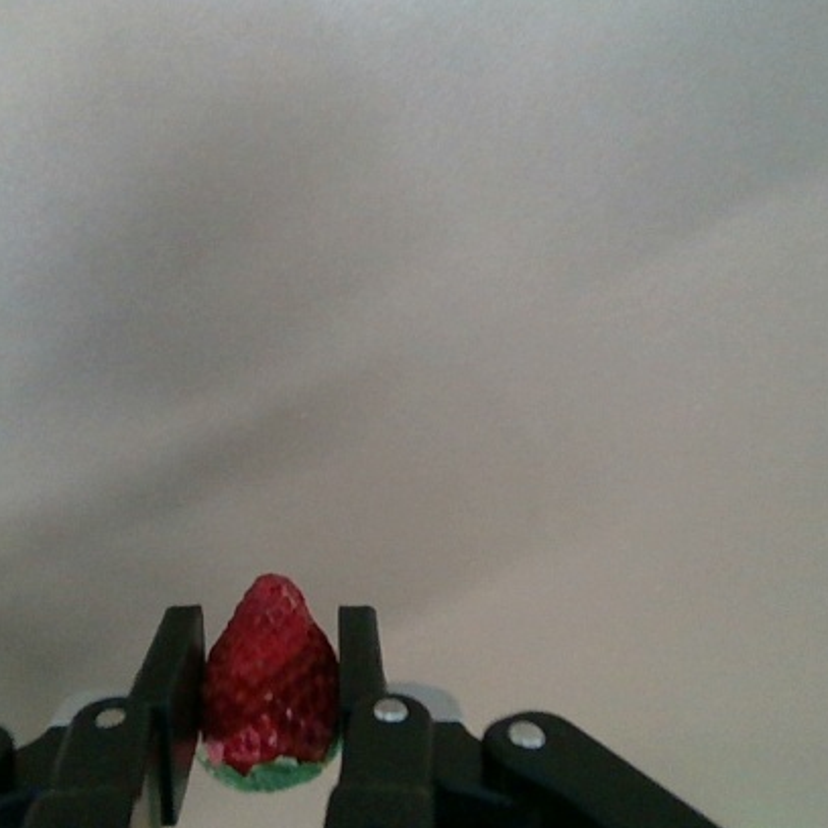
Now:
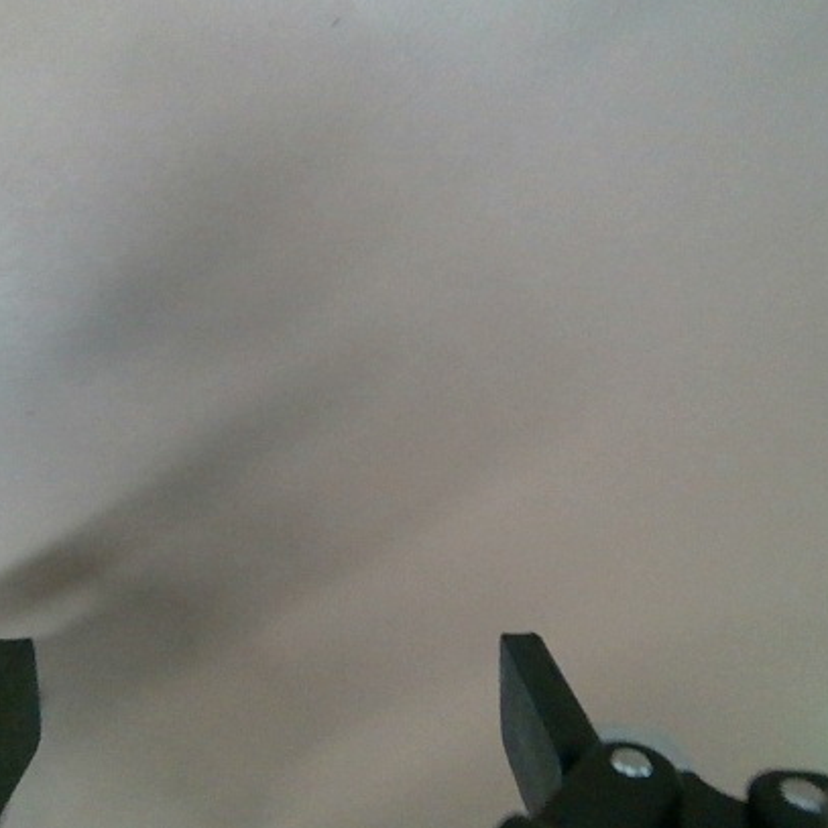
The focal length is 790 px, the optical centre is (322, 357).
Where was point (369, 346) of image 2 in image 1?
[273, 372]
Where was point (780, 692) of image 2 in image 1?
[724, 814]
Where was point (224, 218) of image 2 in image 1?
[98, 190]
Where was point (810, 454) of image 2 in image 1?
[795, 552]
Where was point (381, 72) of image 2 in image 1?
[314, 18]
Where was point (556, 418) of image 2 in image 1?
[498, 481]
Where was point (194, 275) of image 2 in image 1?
[55, 259]
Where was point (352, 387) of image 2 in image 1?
[250, 420]
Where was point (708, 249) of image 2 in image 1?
[706, 294]
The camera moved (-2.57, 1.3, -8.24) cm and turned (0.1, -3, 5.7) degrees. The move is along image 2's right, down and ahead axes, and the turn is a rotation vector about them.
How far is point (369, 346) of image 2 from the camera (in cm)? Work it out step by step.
In image 1: (273, 372)
Lens distortion: small
With the camera's turn undone = (273, 372) rotated by (-0.1, 3, -5.7) degrees = (316, 376)
Disparity in x = 316 - 369 = -53 px
Pixels from centre = 316 - 322 = -6 px
Depth = (focal length × move right - pixels from centre × move ahead) / disparity = (790 × (-2.57) - (-6) × (-8.24)) / (-53) = (-2030.3 - 49.44) / (-53) = -2079.74 / (-53) = 39.2 cm
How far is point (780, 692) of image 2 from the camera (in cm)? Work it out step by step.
In image 1: (724, 814)
Lens distortion: small
With the camera's turn undone = (724, 814) rotated by (-0.1, 3, -5.7) degrees = (823, 784)
Disparity in y = 784 - 692 = 92 px
Pixels from centre = 784 - 357 = 427 px
Depth = (focal length × move down - pixels from centre × move ahead) / disparity = (790 × 1.3 - 427 × (-8.24)) / 92 = (1027 - (-3518.48)) / 92 = 4545.48 / 92 = 49.4 cm
